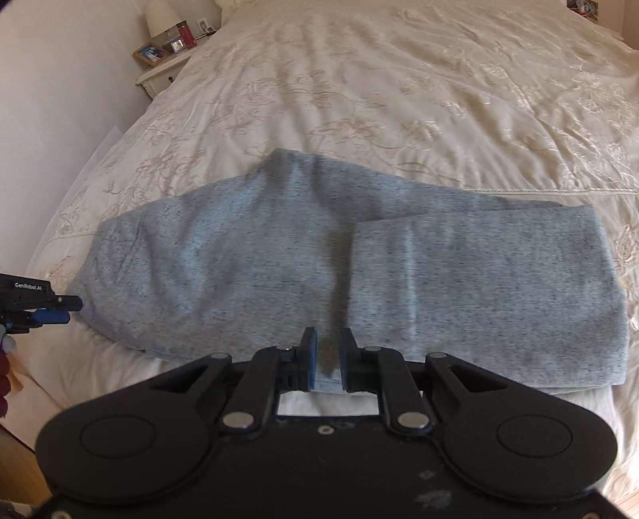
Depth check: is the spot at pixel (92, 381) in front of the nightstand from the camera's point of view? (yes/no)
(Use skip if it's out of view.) yes
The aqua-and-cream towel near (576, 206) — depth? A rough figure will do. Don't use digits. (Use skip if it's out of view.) skip
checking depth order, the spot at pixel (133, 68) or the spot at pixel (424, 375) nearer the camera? the spot at pixel (424, 375)
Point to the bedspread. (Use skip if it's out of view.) (399, 80)
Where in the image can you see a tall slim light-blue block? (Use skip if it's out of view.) skip
